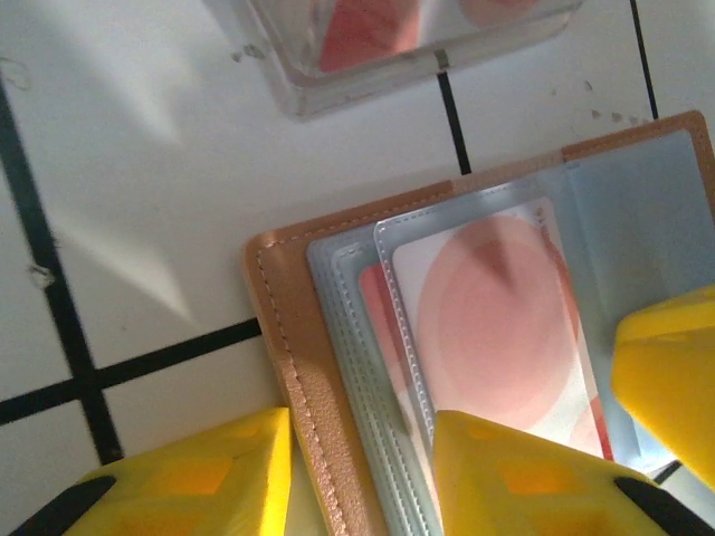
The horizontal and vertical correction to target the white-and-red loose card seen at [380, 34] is 0.00m right and 0.08m up.
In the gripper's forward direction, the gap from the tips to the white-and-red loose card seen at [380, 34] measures 0.04m.
